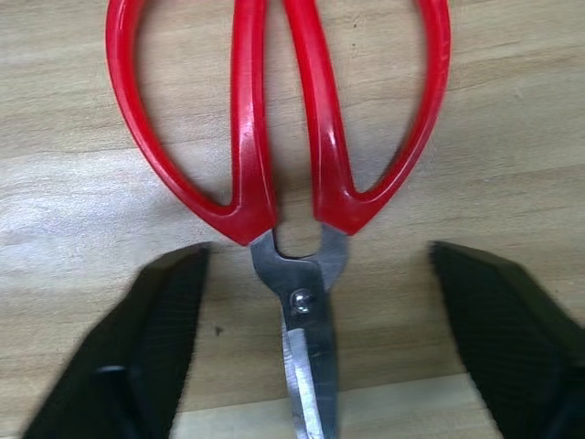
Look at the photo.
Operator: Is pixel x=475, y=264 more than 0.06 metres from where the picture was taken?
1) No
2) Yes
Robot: 2
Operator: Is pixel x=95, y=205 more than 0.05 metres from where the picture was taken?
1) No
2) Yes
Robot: 2
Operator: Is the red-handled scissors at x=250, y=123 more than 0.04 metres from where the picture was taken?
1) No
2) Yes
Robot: 2
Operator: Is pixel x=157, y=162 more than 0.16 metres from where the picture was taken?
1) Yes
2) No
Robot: 2
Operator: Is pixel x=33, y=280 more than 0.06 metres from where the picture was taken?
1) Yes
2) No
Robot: 1
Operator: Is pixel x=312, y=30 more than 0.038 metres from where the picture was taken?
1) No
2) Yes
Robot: 2
